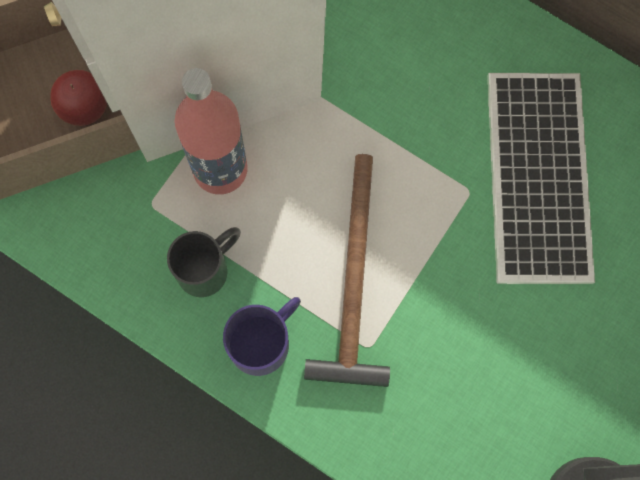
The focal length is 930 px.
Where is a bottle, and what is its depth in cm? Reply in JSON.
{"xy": [210, 135], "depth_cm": 107.0}
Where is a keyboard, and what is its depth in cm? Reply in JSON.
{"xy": [539, 179], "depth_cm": 126.7}
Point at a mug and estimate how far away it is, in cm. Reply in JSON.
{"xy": [200, 261], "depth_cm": 124.3}
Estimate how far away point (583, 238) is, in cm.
124.9
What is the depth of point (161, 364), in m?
1.881
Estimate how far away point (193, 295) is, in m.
1.229
